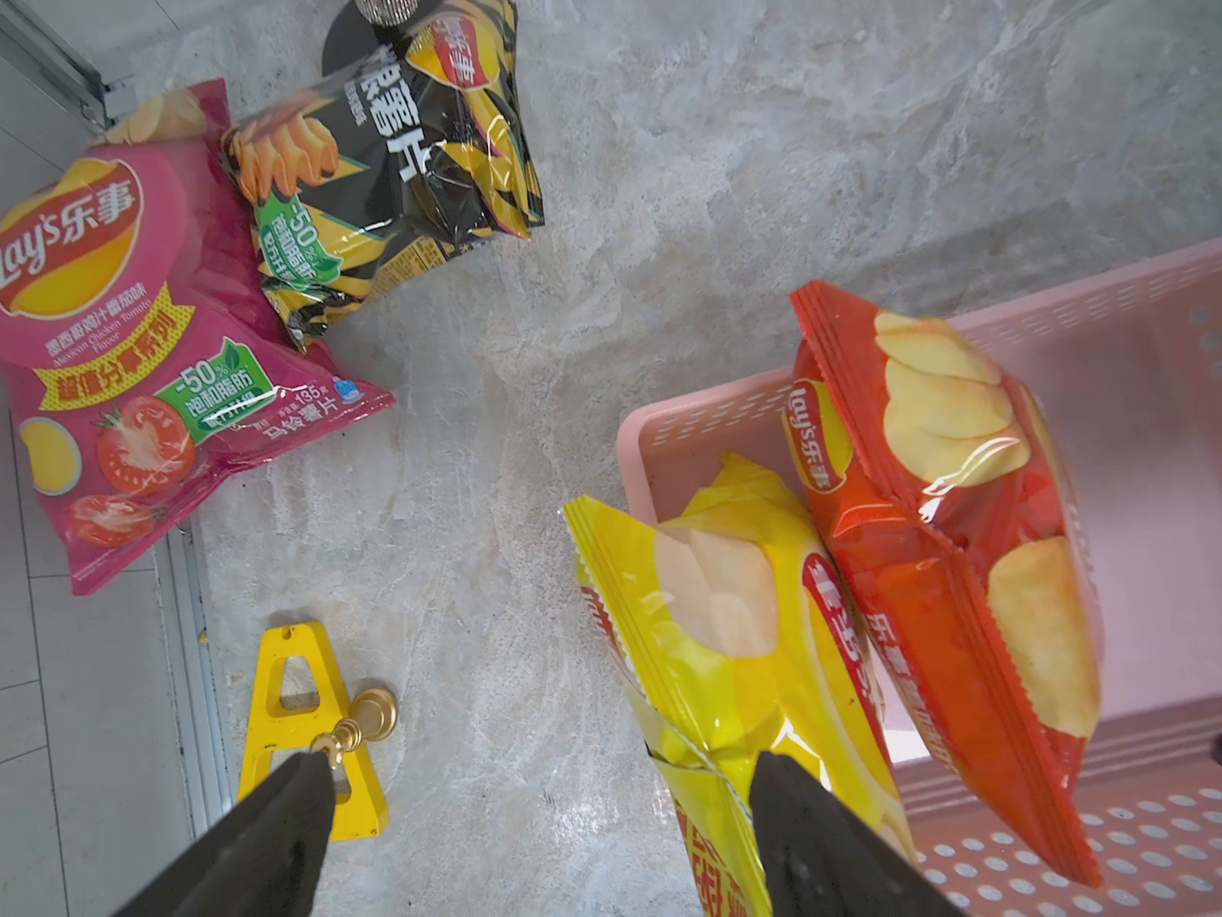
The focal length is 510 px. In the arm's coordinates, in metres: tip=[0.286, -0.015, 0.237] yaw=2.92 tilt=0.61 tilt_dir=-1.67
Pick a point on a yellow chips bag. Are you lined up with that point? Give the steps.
Yellow chips bag: pixel (719, 635)
Where the gripper would land, going straight down: (575, 617)
Gap right in the picture ≈ 0.045 m
Gap up in the picture ≈ 0.016 m (measured parallel to the ground, though from here the point appears below the landing spot)
Picture right, in the arm's axes = (cos(yaw), sin(yaw)) = (cos(2.92), sin(2.92)) = (-0.976, 0.220)
Picture up, in the arm's axes = (-sin(yaw), cos(yaw)) = (-0.220, -0.976)
Move = gap right × picture right + gap up × picture up = 0.045 × (-0.976, 0.220) + 0.016 × (-0.220, -0.976) = (-0.047, -0.006) m
New position = tip + move = (0.286, -0.015) + (-0.047, -0.006) = (0.239, -0.021) m
Length of the move = √((-0.047)² + (-0.006)²) = 0.047 m
Lined up (within 0.02 m)? 0.047 ≥ 0.02, so no
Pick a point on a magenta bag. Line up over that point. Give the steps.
Magenta bag: pixel (123, 334)
Where the gripper would land, going straight down: (575, 617)
Gap right in the picture ≈ -0.240 m
Gap up in the picture ≈ 0.150 m
Picture right, in the arm's axes = (cos(yaw), sin(yaw)) = (cos(2.92), sin(2.92)) = (-0.976, 0.220)
Picture up, in the arm's axes = (-sin(yaw), cos(yaw)) = (-0.220, -0.976)
Move = gap right × picture right + gap up × picture up = -0.240 × (-0.976, 0.220) + 0.150 × (-0.220, -0.976) = (0.201, -0.199) m
New position = tip + move = (0.286, -0.015) + (0.201, -0.199) = (0.487, -0.214) m
Length of the move = √(0.201² + (-0.199)²) = 0.283 m
Lined up already (within 0.02 m)? 0.283 ≥ 0.02, so no
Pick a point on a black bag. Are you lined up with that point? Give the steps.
Black bag: pixel (385, 157)
Where the gripper would land, going straight down: (575, 617)
Gap right in the picture ≈ -0.096 m
Gap up in the picture ≈ 0.236 m
Picture right, in the arm's axes = (cos(yaw), sin(yaw)) = (cos(2.92), sin(2.92)) = (-0.976, 0.220)
Picture up, in the arm's axes = (-sin(yaw), cos(yaw)) = (-0.220, -0.976)
Move = gap right × picture right + gap up × picture up = -0.096 × (-0.976, 0.220) + 0.236 × (-0.220, -0.976) = (0.042, -0.251) m
New position = tip + move = (0.286, -0.015) + (0.042, -0.251) = (0.328, -0.266) m
Length of the move = √(0.042² + (-0.251)²) = 0.254 m
Lined up (within 0.02 m)? 0.254 ≥ 0.02, so no
